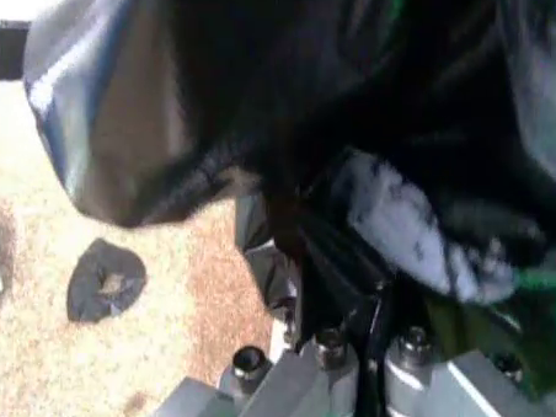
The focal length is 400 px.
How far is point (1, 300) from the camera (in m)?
0.322
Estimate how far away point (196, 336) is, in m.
0.343
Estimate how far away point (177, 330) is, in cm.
34.2
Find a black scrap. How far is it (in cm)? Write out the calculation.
Location: (105, 265)
Opposite edges: (73, 274), (134, 300)
Apparent span = √((134 - 73)² + (300 - 274)²) = 66 px
True span ≈ 5.6 cm
Distance from the camera = focal length × true span / apparent span = 400 × 5.6 / 66 = 33.9 cm
